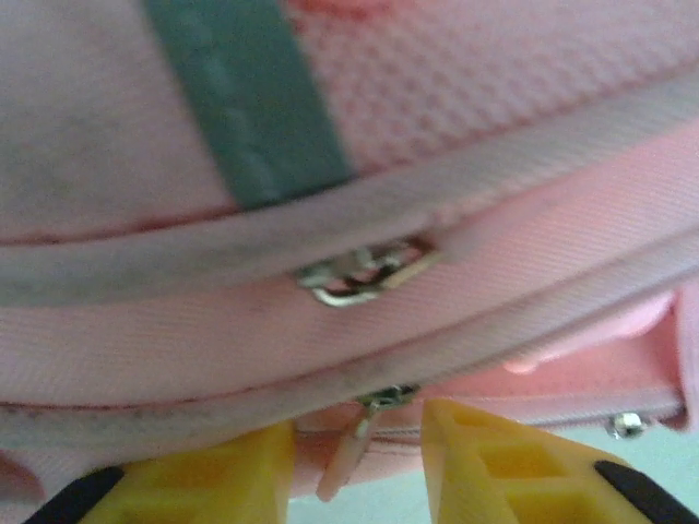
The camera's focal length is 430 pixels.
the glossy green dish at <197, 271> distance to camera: No glossy green dish in this image.
camera range to the point at <267, 395>: 6 cm.
deeper object, the point at <560, 377> vs the point at <79, 98>: The point at <560, 377>.
which nearer the point at <680, 495> vs the zip at <366, 270>: The zip at <366, 270>.
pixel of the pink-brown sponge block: Pink-brown sponge block not visible.
